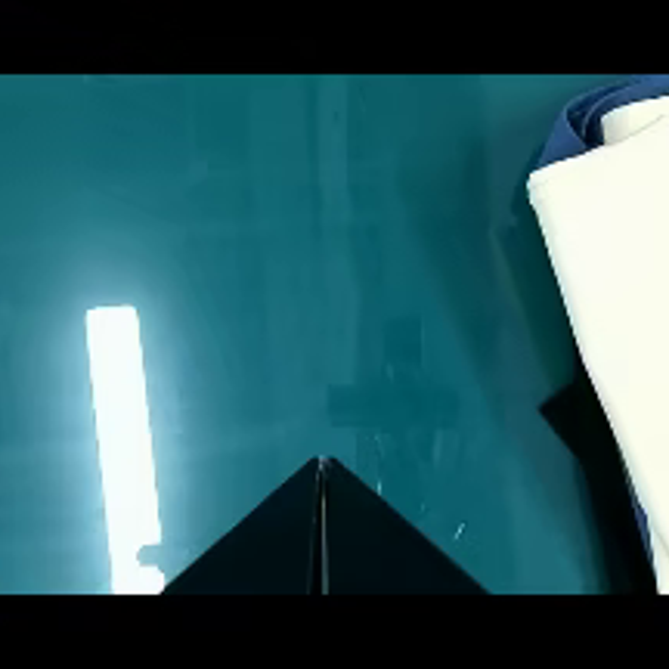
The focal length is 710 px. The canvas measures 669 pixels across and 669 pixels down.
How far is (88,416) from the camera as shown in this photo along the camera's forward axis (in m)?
0.40

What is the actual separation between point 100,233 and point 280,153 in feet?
0.37

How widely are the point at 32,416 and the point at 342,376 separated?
18.3 cm

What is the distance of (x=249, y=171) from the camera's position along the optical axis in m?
0.41

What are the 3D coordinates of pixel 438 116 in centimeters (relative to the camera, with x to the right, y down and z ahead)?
(5.7, -12.0, 40.4)

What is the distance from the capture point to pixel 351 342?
1.317 feet

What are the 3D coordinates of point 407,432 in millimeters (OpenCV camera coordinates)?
(41, 55, 399)

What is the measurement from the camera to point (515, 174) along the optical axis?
402mm

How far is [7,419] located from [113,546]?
0.318 feet

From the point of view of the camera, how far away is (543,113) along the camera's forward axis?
40.4 cm

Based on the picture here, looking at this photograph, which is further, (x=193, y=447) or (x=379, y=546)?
(x=193, y=447)

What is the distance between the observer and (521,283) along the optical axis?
0.40m

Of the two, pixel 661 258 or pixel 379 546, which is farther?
pixel 661 258

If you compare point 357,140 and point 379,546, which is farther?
point 357,140

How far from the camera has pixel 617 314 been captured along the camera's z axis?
0.33m

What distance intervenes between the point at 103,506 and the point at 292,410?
12.5 cm

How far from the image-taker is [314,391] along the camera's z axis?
40.1cm

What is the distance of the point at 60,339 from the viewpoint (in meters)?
0.41

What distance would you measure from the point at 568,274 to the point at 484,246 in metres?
0.08

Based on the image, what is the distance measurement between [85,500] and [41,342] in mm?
96

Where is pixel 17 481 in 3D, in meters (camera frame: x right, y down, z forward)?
(-0.186, 0.086, 0.401)
